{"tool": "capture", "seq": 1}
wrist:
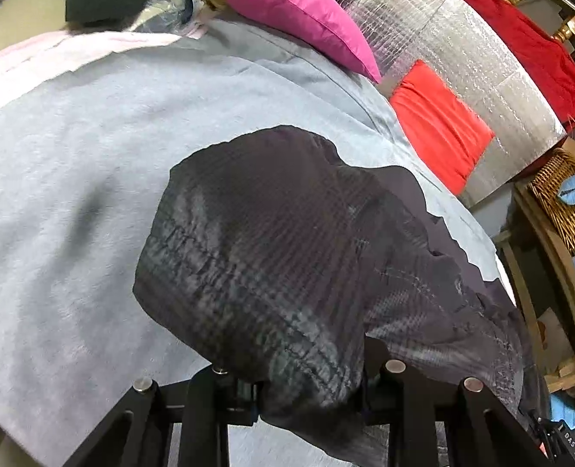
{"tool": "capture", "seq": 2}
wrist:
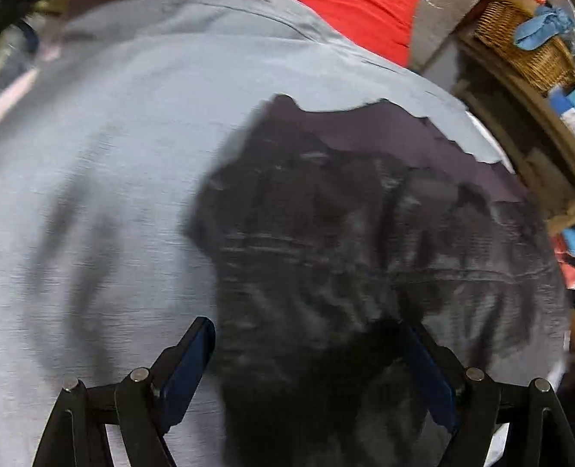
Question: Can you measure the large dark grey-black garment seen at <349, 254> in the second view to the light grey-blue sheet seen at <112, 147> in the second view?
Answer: 0.186 meters

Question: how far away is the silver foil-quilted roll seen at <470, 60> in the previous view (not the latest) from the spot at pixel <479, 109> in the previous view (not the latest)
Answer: 0.199 meters

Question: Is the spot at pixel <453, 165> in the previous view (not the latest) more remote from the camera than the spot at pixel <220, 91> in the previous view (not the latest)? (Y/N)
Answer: Y

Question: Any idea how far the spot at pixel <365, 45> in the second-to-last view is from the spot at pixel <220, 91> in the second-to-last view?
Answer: 0.353 meters

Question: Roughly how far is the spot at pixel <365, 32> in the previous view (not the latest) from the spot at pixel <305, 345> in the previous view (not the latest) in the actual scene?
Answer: 1.074 meters

